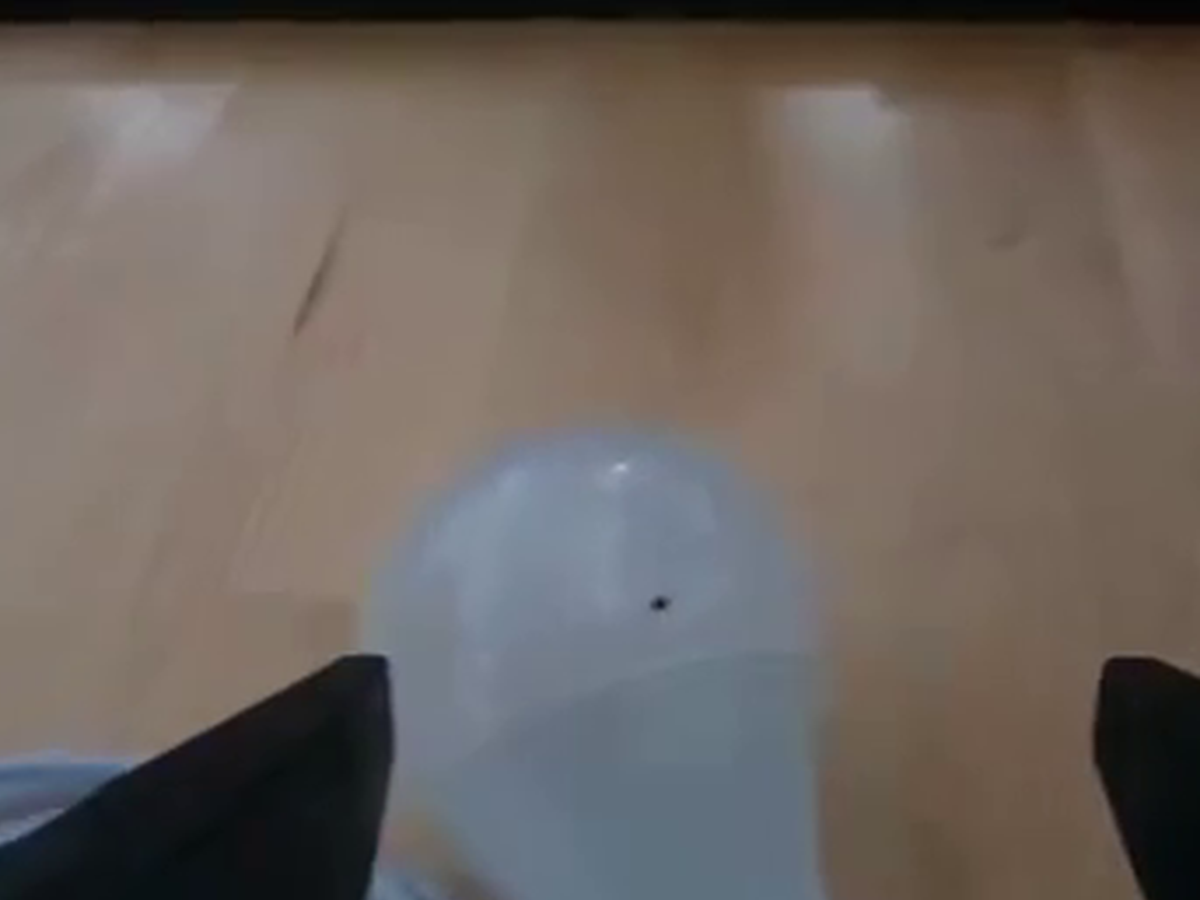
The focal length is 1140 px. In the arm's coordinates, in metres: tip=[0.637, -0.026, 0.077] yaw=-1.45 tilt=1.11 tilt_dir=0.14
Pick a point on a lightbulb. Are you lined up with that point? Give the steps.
Lightbulb: at (547, 789)
Going straight down, the gripper lands at: (736, 867)
Gap right in the image ≈ -0.023 m
Gap up in the image ≈ 0.009 m
Image right, in the arm's axes = (cos(yaw), sin(yaw)) = (cos(-1.45), sin(-1.45)) = (0.121, -0.993)
Image up, in the arm's axes = (-sin(yaw), cos(yaw)) = (0.993, 0.121)
Move = gap right × image right + gap up × image up = -0.023 × (0.121, -0.993) + 0.009 × (0.993, 0.121) = (0.006, 0.024) m
Target = tip + move = (0.637, -0.026) + (0.006, 0.024) = (0.643, -0.002) m
Length of the move = √(0.006² + 0.024²) = 0.025 m
Lined up (within 0.02 m)? 0.025 ≥ 0.02, so no
